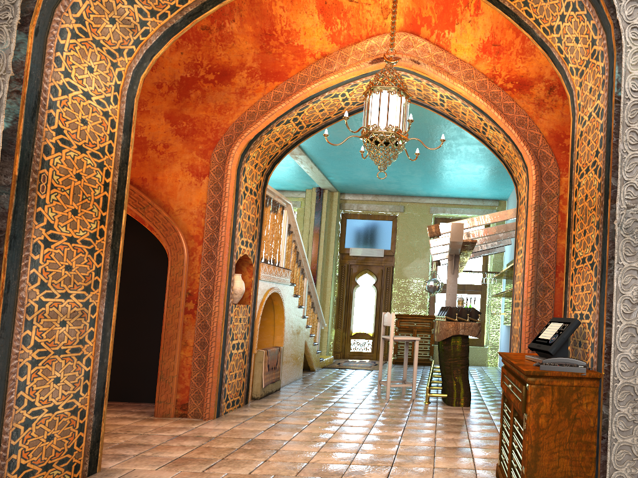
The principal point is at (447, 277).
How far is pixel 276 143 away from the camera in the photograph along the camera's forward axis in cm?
711

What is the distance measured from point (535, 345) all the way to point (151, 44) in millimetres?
3868

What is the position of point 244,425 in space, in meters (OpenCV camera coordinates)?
(-2.25, 1.67, 5.96)

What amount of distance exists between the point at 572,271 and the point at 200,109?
510cm

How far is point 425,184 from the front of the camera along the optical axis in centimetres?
1286

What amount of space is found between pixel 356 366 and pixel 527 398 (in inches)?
386

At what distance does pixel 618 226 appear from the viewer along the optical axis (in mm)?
3094

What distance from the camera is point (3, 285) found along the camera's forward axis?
3.15 m

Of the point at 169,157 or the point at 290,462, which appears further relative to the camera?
the point at 169,157

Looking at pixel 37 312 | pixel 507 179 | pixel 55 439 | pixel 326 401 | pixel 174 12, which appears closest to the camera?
pixel 37 312

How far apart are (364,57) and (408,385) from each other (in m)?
4.74

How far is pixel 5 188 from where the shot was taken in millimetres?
3157

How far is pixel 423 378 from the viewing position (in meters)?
10.8

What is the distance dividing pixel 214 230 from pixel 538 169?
3930mm

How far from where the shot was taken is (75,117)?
3.67m

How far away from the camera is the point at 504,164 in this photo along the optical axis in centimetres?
752

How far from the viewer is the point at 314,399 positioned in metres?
7.80

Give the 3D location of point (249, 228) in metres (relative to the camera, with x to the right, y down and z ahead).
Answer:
(-2.61, -0.64, 7.00)

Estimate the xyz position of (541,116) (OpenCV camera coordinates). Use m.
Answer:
(1.12, -1.96, 6.49)

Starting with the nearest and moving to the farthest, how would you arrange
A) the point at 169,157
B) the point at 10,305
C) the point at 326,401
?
the point at 10,305, the point at 169,157, the point at 326,401

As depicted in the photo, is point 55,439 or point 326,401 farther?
point 326,401

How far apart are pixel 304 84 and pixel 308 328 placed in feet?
17.4

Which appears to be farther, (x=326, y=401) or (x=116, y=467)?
(x=326, y=401)
